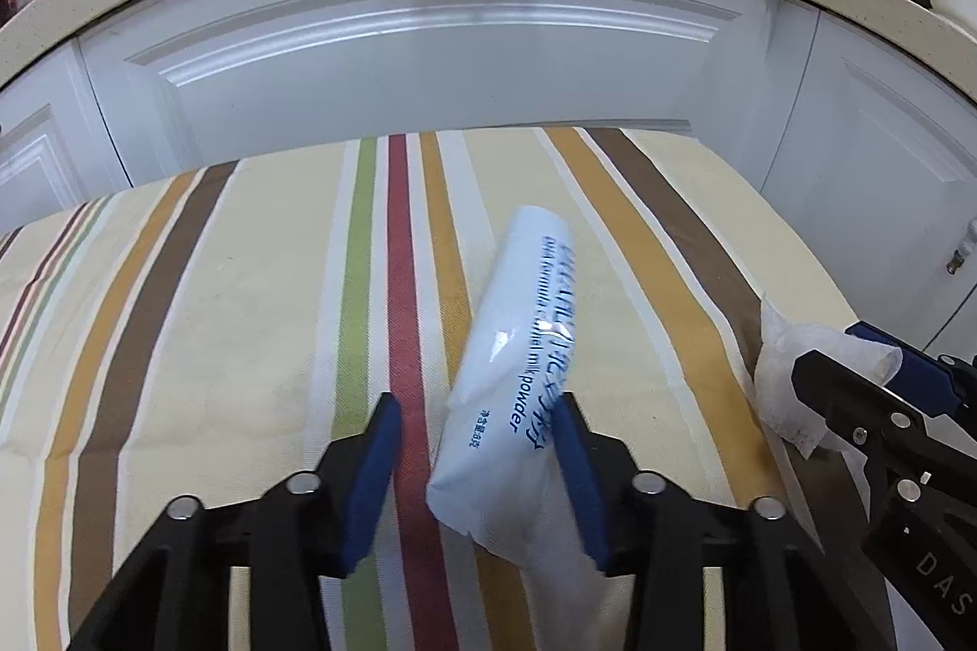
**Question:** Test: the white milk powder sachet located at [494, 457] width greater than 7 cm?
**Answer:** Nope.

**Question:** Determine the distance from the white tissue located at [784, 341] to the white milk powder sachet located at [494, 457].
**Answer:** ~11.0 cm.

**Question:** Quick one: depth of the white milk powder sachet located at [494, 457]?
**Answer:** ~10.6 cm.

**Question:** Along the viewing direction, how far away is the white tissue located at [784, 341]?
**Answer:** ~12.1 cm.

